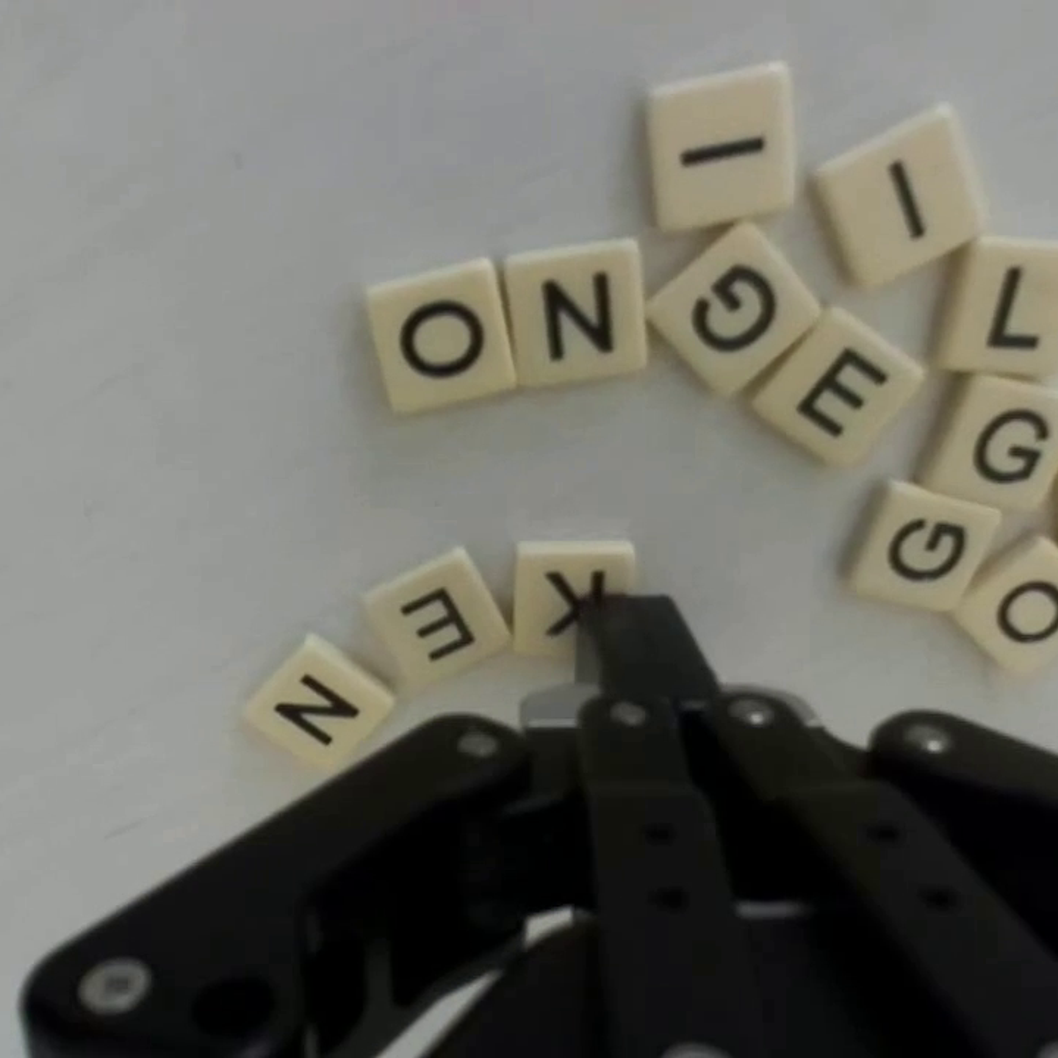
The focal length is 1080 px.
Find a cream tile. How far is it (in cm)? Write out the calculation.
Pixel: (900, 188)
Edges: (874, 140), (934, 259)
Size in the image = √((934 - 874)² + (259 - 140)²) = 133 px
Real size ≈ 1.9 cm
Distance = focal length · real size / size in the image = 1080 · 1.9 / 133 = 15.4 cm
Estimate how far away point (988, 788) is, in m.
0.112
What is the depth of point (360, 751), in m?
0.187
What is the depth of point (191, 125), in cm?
14.5
